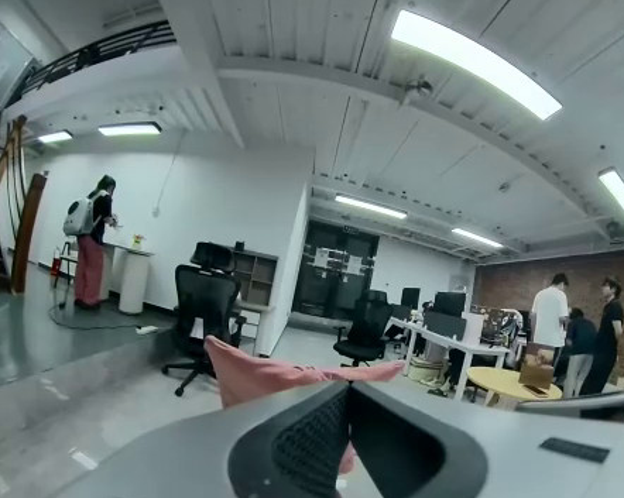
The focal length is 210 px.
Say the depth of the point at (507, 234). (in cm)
approximately 335.0 cm
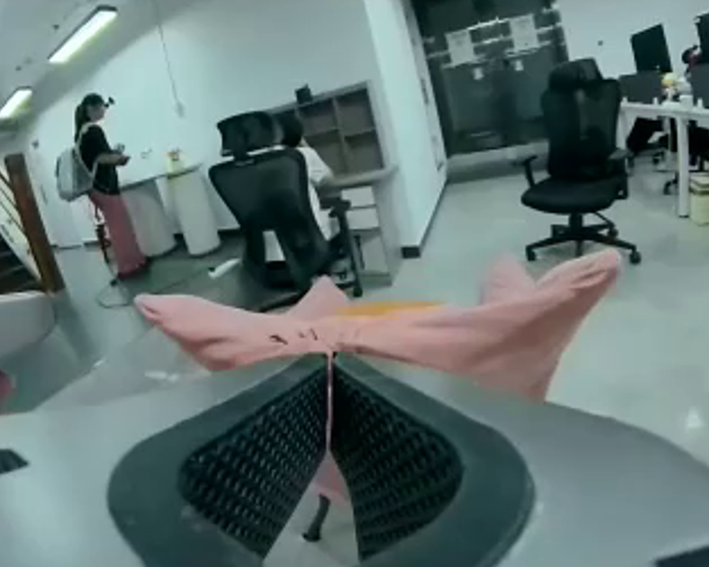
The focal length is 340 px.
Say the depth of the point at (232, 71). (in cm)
approximately 222.9 cm
